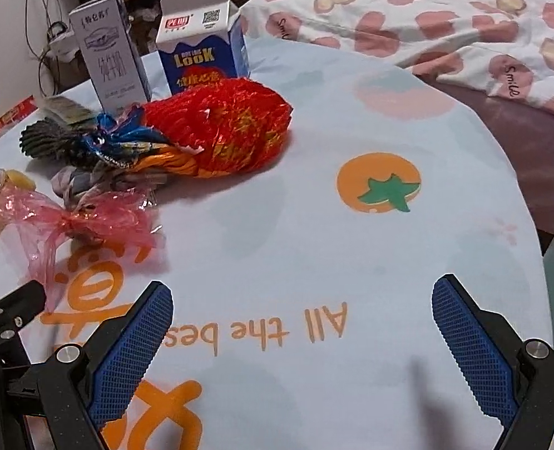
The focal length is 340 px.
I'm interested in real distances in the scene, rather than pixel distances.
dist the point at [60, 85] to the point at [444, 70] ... 77 inches
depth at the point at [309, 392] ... 5 inches
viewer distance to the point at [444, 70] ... 23 inches
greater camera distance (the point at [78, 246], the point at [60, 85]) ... The point at [60, 85]
